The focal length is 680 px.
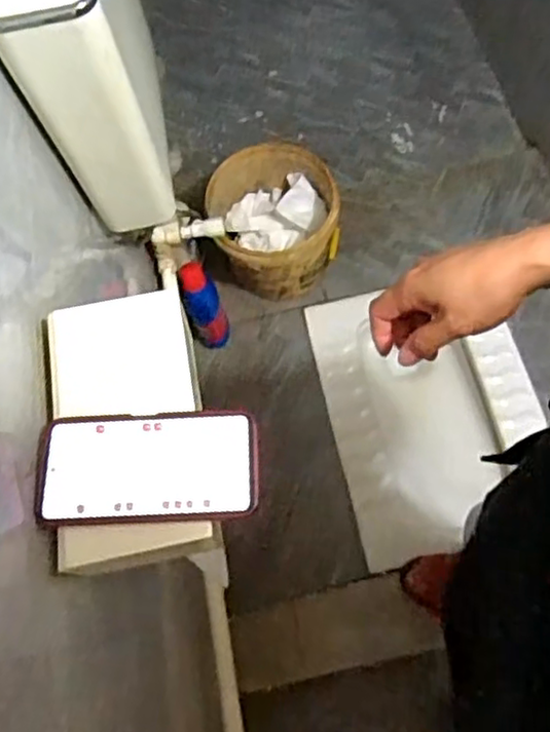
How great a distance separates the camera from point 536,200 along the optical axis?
156.8 centimetres

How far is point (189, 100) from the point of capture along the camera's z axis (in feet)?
5.74

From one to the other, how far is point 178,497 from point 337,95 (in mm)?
1403

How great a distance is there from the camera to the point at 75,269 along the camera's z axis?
3.676 feet

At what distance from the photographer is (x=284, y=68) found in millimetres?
1693

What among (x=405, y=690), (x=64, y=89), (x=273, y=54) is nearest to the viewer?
(x=64, y=89)

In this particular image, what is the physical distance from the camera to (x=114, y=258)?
1143 millimetres

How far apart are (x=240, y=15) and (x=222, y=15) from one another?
1.95 inches

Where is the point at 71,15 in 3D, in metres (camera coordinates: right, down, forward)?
(-0.180, -0.308, 0.547)

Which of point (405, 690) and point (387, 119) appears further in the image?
point (387, 119)

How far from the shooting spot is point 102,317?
59.0cm

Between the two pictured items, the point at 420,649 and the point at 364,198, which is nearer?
the point at 420,649

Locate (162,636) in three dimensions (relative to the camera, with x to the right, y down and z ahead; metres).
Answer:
(-0.160, 0.369, 1.082)

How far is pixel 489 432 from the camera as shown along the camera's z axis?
1391 millimetres

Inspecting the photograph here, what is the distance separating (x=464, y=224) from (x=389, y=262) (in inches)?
8.32

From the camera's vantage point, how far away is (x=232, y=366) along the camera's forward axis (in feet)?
4.57

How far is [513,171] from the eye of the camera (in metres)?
1.57

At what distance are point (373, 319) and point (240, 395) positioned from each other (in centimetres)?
86.5

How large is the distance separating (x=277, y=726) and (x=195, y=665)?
0.855 ft

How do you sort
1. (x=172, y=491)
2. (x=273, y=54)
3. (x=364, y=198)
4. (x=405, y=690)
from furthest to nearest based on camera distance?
(x=273, y=54), (x=364, y=198), (x=405, y=690), (x=172, y=491)

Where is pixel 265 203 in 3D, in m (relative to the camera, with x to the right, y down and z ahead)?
(-0.019, -0.354, 1.424)

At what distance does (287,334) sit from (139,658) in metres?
0.62
